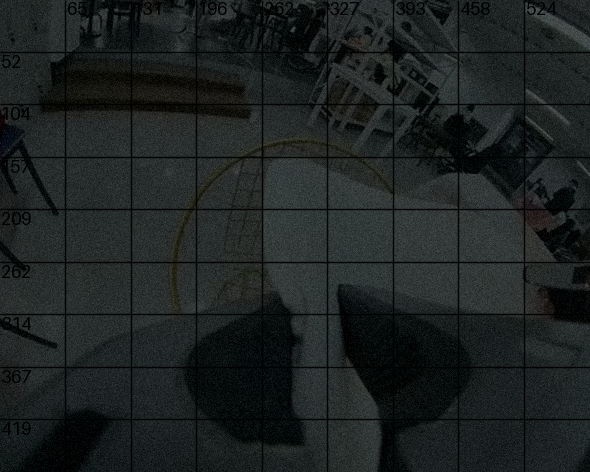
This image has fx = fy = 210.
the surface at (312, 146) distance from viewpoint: 1.85 metres.
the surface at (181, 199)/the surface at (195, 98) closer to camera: The surface at (181, 199).
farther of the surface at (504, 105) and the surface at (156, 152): The surface at (504, 105).
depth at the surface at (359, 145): 1.61 metres.
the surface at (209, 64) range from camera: 1.63 metres.
